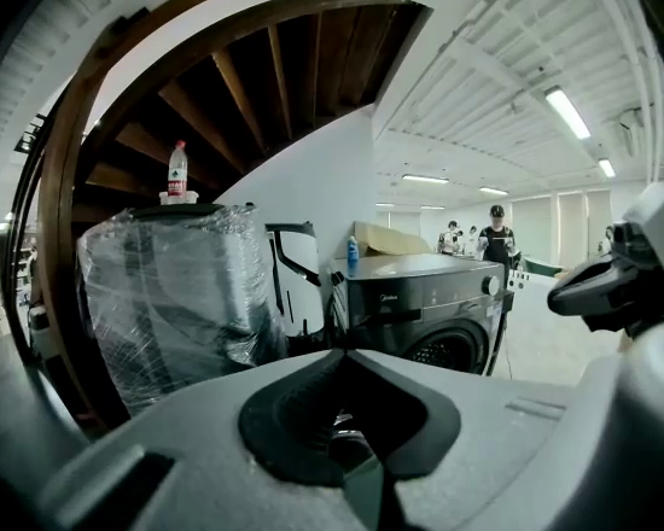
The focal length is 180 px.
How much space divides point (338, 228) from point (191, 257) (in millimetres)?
1522

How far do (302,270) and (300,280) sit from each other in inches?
2.84

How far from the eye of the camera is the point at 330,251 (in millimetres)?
1840

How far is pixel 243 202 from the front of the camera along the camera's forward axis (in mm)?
1632

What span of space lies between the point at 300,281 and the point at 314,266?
0.177 metres

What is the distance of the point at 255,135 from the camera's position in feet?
3.885

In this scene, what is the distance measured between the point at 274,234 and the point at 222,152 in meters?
0.749

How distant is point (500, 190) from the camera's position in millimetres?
4050

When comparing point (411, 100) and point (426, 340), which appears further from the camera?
point (411, 100)

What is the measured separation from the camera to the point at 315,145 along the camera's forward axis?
1.652 metres

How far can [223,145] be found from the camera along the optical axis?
1.095 m

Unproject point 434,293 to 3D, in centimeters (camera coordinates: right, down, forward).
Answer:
(28.5, 8.1, 46.4)

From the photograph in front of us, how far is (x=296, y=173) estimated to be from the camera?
166.5 cm

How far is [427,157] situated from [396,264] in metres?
3.778

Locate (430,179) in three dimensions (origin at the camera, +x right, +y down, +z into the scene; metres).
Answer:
(2.419, -2.148, 3.882)

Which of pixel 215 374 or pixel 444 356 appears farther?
pixel 444 356

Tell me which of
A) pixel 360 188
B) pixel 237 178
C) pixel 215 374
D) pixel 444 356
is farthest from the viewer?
pixel 360 188

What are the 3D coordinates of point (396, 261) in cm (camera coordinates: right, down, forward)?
(28.4, -1.8, 77.1)

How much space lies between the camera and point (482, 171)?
333.5 cm

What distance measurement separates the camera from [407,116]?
6.520ft

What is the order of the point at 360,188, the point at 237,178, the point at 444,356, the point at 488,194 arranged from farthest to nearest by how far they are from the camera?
the point at 488,194, the point at 360,188, the point at 237,178, the point at 444,356

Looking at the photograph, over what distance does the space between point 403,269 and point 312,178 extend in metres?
1.508

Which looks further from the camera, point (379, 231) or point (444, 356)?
point (379, 231)
